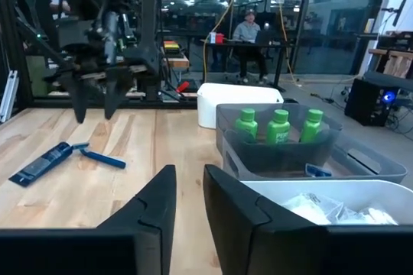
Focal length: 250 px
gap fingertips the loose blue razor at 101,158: 36.8 cm.
